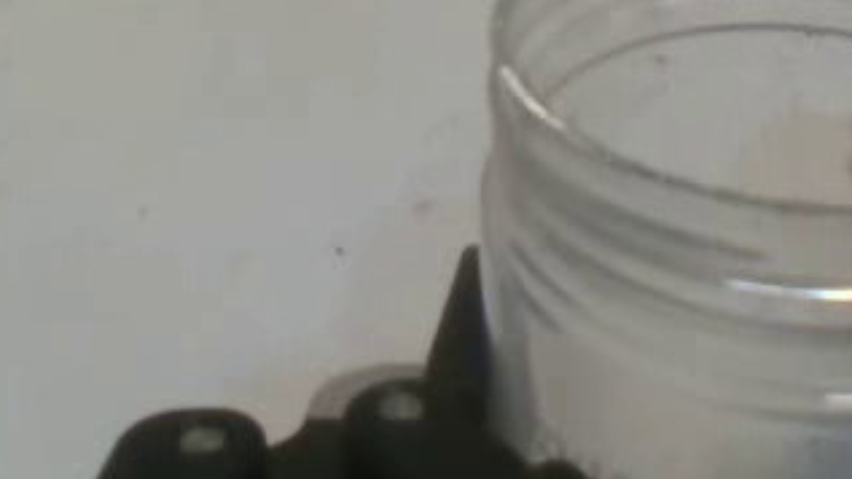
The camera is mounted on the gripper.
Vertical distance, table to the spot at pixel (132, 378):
0 inches.
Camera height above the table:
15 inches.
